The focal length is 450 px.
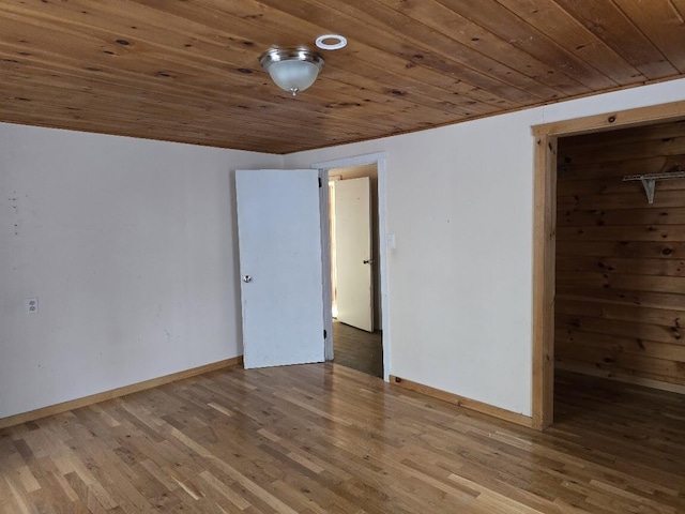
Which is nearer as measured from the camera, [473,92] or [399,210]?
[473,92]

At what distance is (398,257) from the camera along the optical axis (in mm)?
3791

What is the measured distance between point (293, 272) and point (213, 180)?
119 centimetres

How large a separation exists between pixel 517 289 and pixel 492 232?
43 centimetres

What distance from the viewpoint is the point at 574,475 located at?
8.06ft

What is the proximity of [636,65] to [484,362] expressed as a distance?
2.07 meters

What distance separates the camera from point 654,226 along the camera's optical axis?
12.1 feet

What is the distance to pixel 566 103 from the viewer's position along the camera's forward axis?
9.10 feet

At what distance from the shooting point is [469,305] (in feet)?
11.0

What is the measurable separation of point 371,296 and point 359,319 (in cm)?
40

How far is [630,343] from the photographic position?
386cm

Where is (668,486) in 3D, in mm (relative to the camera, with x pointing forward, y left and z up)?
(2346, -1701, -1198)

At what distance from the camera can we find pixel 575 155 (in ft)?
13.3

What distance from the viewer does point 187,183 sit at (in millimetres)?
4176

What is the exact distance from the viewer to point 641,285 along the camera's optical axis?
3785mm

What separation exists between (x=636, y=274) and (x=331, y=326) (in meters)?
2.81

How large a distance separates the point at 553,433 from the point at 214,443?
87.4 inches

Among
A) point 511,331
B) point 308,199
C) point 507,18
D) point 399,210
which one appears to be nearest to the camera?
point 507,18

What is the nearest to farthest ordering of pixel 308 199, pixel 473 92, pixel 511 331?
pixel 473 92, pixel 511 331, pixel 308 199

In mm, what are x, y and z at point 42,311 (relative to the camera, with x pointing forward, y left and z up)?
(3375, 2254, -406)

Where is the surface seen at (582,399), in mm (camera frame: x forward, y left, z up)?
(3506, -1874, -1114)

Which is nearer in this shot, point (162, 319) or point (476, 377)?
point (476, 377)

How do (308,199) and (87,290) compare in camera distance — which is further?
(308,199)
